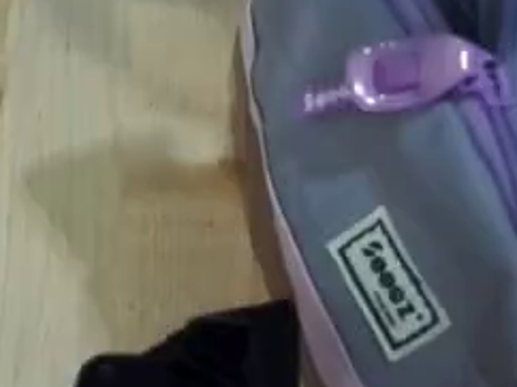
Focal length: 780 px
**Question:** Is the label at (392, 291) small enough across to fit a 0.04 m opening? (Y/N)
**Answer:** Y

